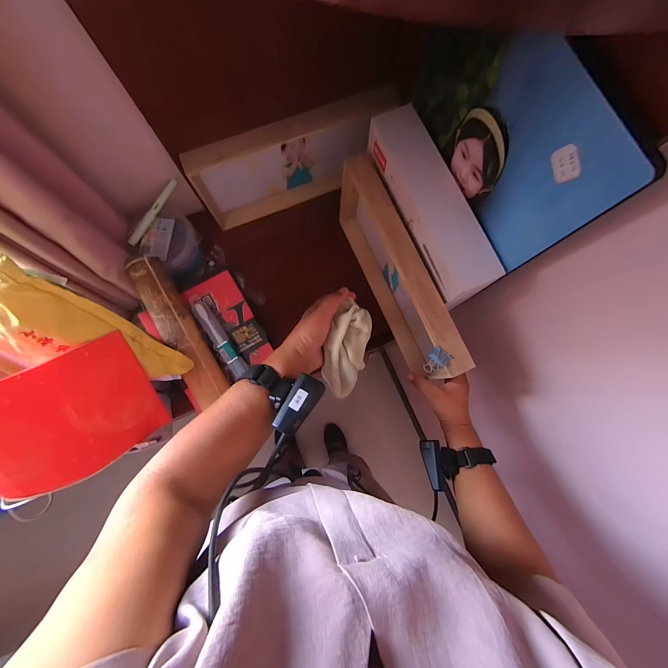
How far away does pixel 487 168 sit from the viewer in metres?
0.35

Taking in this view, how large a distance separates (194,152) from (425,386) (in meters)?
0.53

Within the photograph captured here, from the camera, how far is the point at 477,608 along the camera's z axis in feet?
0.63

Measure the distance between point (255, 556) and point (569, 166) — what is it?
1.316 feet

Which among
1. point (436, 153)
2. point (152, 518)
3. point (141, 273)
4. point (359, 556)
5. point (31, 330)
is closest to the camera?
point (359, 556)

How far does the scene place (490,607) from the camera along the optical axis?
0.19m

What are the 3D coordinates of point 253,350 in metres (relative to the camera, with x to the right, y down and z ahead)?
(-0.148, 0.031, 0.538)

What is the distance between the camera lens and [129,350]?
0.39 meters

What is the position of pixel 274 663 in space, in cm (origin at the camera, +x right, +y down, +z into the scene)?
(-3.1, 17.1, 15.2)

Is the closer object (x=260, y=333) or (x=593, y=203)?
(x=593, y=203)

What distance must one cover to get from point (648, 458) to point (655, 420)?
6.1 centimetres

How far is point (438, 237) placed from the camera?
1.329 feet

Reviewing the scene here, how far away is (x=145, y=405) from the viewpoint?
0.42 m

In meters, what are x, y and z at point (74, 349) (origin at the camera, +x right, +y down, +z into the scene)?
(-0.311, 0.018, 0.351)

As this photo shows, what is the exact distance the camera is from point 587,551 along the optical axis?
0.50m

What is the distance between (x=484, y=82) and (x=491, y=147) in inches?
2.43

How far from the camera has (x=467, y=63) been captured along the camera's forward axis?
1.040ft

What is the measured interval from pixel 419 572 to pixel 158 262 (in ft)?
1.75

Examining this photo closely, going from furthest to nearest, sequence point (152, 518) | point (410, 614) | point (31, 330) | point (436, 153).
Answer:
point (436, 153)
point (31, 330)
point (152, 518)
point (410, 614)

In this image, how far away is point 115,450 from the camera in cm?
41.1

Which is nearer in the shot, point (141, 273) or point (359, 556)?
point (359, 556)

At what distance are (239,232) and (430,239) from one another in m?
0.40

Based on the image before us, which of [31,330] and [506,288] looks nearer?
[31,330]
